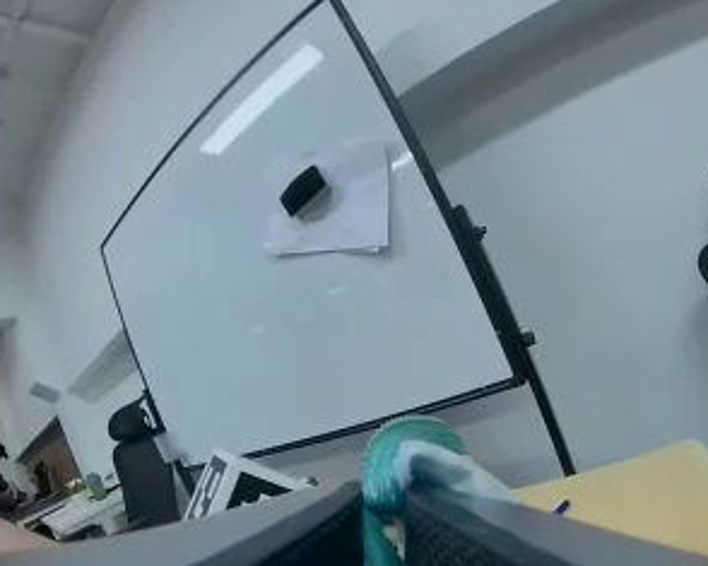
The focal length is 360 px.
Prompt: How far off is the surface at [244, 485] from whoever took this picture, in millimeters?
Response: That's 205 millimeters.

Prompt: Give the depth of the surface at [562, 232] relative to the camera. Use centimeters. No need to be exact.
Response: Depth: 77 centimeters.

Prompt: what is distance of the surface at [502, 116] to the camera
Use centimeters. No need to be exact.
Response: It's 81 centimeters away.

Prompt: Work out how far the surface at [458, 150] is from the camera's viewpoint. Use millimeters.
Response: Somewhere near 876 millimeters.

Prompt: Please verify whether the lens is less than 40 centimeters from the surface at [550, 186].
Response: No

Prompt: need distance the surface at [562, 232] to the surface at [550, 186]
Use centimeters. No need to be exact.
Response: Estimated: 11 centimeters.

